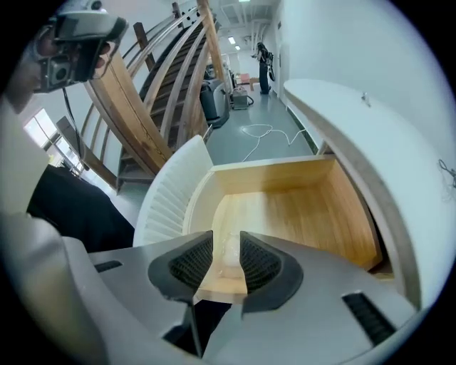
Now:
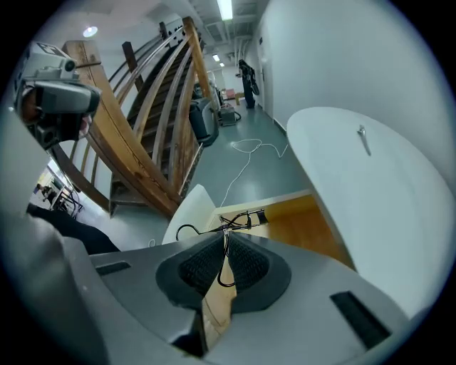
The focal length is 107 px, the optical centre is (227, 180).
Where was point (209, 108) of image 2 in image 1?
[220, 89]
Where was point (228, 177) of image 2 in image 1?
[234, 159]
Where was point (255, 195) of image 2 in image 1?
hidden
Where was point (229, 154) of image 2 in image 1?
[237, 137]
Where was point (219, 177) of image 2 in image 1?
[225, 158]
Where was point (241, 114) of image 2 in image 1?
[254, 99]
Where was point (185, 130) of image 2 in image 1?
[195, 109]
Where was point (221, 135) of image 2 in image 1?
[232, 118]
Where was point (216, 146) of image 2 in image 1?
[225, 129]
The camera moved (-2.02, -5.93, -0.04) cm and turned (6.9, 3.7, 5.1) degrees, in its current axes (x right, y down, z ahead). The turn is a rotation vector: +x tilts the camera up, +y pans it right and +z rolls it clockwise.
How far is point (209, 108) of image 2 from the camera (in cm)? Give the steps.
In image 1: (220, 89)
Lens distortion: too large to triangulate
Depth ≈ 153.0 cm
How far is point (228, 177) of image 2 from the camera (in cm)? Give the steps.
In image 1: (234, 159)
Lens distortion: small
Corrected for the turn = (234, 159) rotated by (-6.9, -3.7, -5.1) degrees = (226, 172)
Disparity in y = 172 - 177 = -5 px, too small to triangulate
Depth ≈ 118.3 cm
